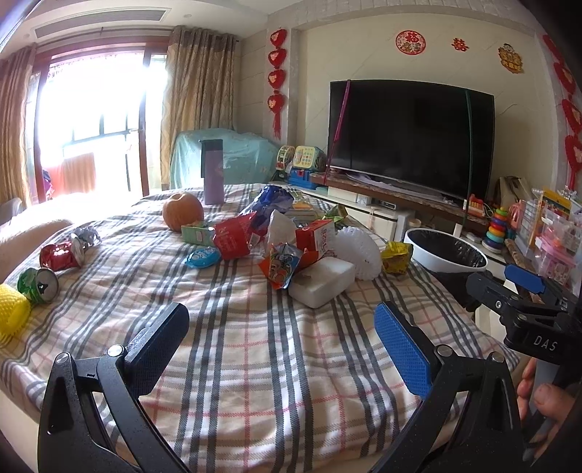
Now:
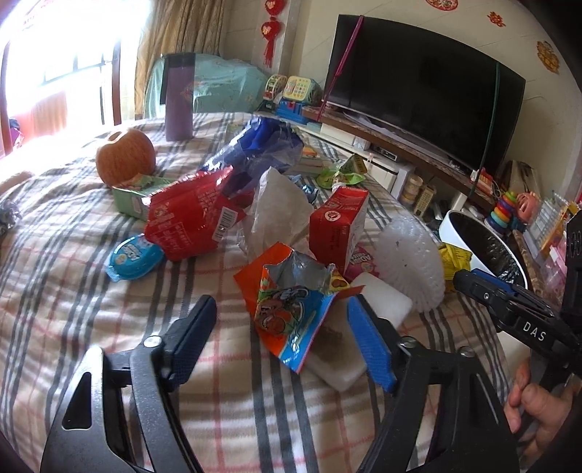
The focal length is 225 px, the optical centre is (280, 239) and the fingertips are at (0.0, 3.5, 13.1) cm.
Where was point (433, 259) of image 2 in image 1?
[370, 246]
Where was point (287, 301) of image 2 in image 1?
[283, 262]
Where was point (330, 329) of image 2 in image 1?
[305, 275]
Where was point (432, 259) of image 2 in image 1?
[369, 246]
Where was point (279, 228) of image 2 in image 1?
[281, 240]
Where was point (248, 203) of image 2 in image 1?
[265, 232]
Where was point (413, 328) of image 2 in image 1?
[367, 289]
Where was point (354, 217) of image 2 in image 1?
[318, 229]
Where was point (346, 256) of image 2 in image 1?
[316, 248]
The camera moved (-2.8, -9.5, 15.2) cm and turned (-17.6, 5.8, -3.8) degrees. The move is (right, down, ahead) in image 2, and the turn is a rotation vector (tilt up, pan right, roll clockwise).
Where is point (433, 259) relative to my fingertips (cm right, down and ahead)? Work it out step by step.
Match in image 1: (370, 246)
Lens distortion: too large to triangulate
Depth by eye ≈ 15.1 cm
Right of the camera ≈ 12.5 cm
Down from the camera ≈ 1.6 cm
Offset = (right, down, depth) − fingertips = (12.5, 1.6, 15.1) − (0.0, 3.5, 13.1) = (12.5, -1.9, 2.0) cm
Would closing now pinch that exact spot? no
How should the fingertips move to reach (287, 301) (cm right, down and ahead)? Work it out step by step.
Match in image 1: (283, 262)
Lens distortion: small
With the camera's turn undone = (283, 262) rotated by (17.6, -5.8, 3.8) degrees = (261, 191)
Parallax in y = 191 − 301 = -110 px
Pixels from centre = 191 − 239 = -48 px
Depth = (focal length × move down − pixels from centre × move ahead) / parallax = (225 × (-9.5) − (-48) × 15.2) / (-110) = (-2137.5 − (-729.6)) / (-110) = -1407.9 / (-110) = 12.8 cm
Right of the camera = (x − centre x) × depth / focal length = (287 − 280) × 12.8 / 225 = 0.4 cm
Down from the camera = (y − centre y) × depth / focal length = (301 − 239) × 12.8 / 225 = 3.5 cm
Offset = (right, down, depth) − fingertips = (0.4, 3.5, 12.8) − (0.0, 3.5, 13.1) = (0.4, 0.0, -0.3) cm
Would closing now pinch that exact spot? yes
